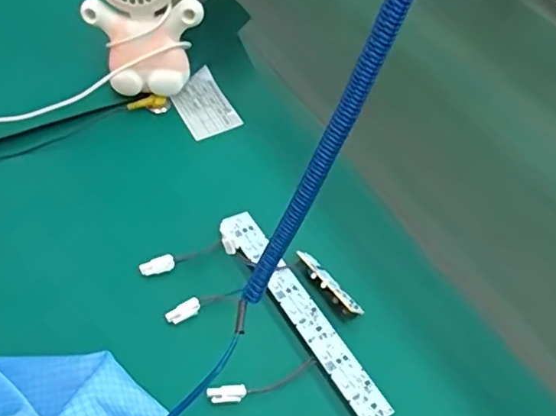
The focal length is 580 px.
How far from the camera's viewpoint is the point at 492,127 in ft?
1.756

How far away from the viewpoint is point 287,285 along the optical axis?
444 mm

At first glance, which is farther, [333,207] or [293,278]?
[333,207]

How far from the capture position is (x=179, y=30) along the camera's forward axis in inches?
21.28

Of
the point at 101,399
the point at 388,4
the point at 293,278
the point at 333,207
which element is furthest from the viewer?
the point at 333,207

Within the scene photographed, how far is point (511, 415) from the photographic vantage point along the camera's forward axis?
49.4cm

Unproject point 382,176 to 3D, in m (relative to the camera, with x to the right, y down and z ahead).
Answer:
(0.093, -0.028, 0.531)

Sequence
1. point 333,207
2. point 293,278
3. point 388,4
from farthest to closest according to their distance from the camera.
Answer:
point 333,207, point 293,278, point 388,4

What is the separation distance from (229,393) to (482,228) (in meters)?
0.277

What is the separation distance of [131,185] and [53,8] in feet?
1.818

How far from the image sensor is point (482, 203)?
533 mm

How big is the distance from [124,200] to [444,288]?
309mm

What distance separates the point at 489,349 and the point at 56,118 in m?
0.440

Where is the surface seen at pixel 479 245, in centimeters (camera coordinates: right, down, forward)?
(17.8, 3.3, 53.2)

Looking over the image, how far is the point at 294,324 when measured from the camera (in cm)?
42.4

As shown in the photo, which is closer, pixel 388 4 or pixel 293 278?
pixel 388 4

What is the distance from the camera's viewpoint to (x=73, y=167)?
536 millimetres

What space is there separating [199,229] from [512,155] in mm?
299

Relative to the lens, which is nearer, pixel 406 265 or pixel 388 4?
pixel 388 4

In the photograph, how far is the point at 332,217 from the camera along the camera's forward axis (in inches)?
20.93

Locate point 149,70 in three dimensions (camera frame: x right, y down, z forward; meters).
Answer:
(-0.121, -0.130, 0.546)

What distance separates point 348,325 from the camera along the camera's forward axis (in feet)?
1.757

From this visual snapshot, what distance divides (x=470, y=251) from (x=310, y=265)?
169 mm
